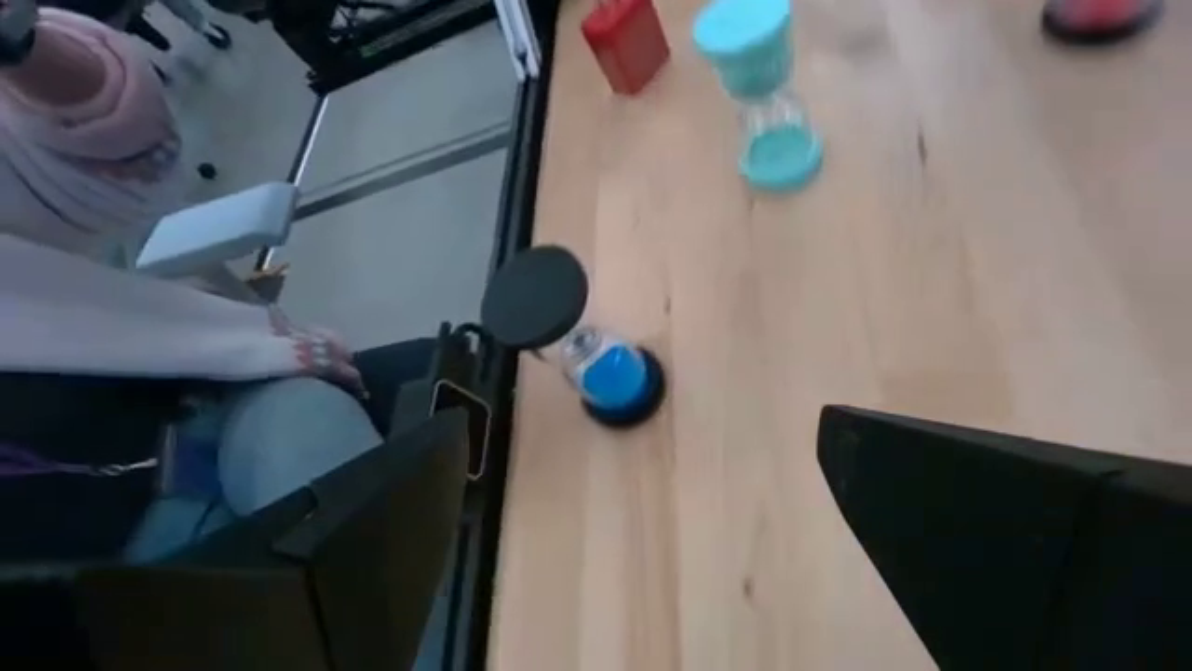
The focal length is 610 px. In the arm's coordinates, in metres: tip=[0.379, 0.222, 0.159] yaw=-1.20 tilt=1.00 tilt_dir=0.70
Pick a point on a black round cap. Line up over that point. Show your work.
Black round cap: pixel (535, 295)
Going straight down, the gripper lands at: (814, 586)
Gap right in the image: about -0.073 m
Gap up in the image: about 0.099 m
Image right, in the arm's axes = (cos(yaw), sin(yaw)) = (cos(-1.20), sin(-1.20)) = (0.362, -0.932)
Image up, in the arm's axes = (-sin(yaw), cos(yaw)) = (0.932, 0.362)
Move = gap right * image right + gap up * image up = -0.073 * (0.362, -0.932) + 0.099 * (0.932, 0.362) = (0.066, 0.104) m
Target = tip + move = (0.379, 0.222) + (0.066, 0.104) = (0.445, 0.326) m
Length of the move = sqrt(0.066^2 + 0.104^2) = 0.123 m
Lined up already (within 0.02 m)? 0.123 >= 0.02, so no
